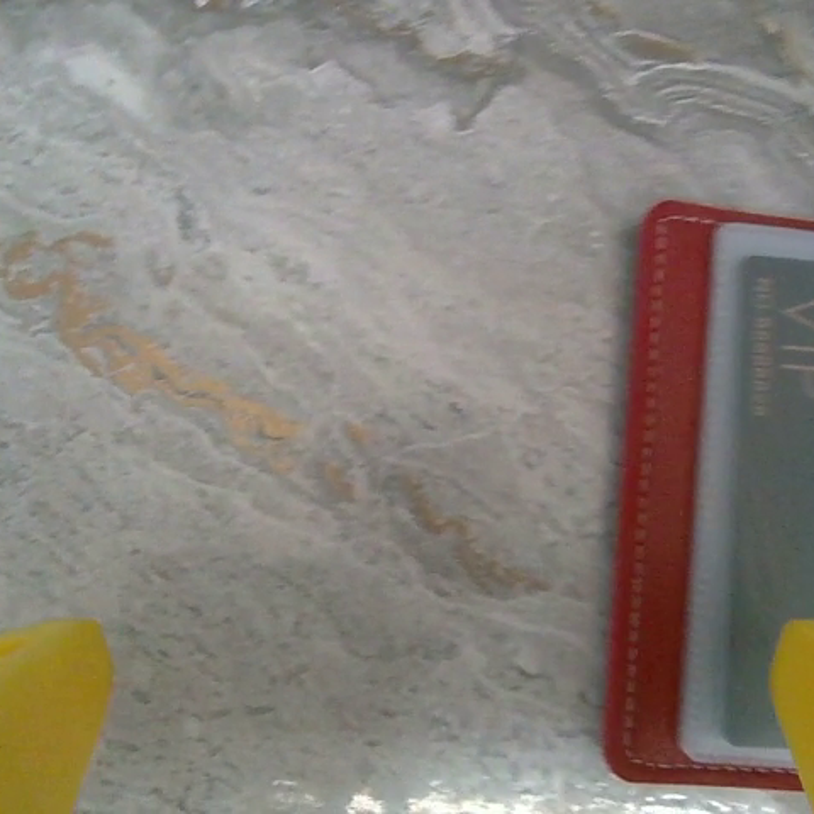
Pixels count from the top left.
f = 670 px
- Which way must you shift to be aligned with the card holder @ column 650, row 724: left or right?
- Right
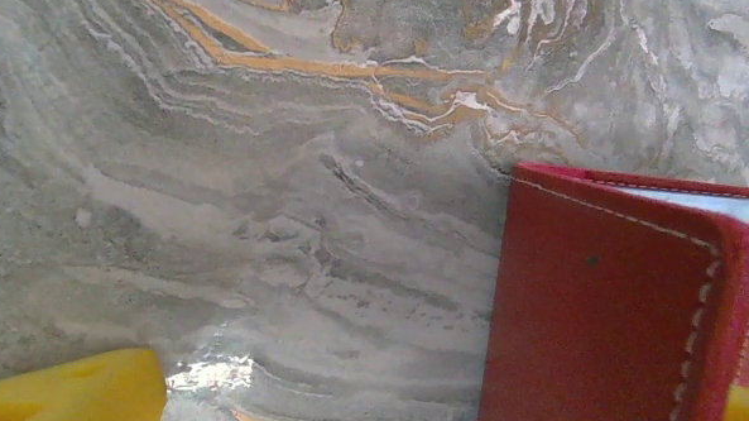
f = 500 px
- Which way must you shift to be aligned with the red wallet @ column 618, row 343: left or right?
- Right
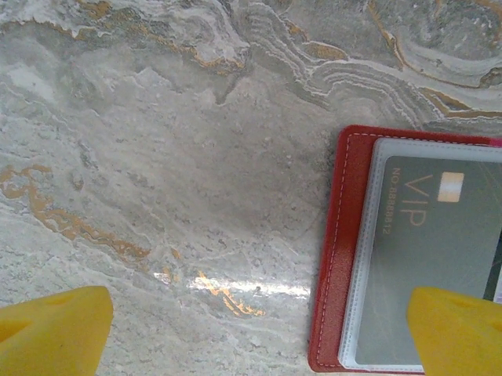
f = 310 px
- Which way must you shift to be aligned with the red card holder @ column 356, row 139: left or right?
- Right
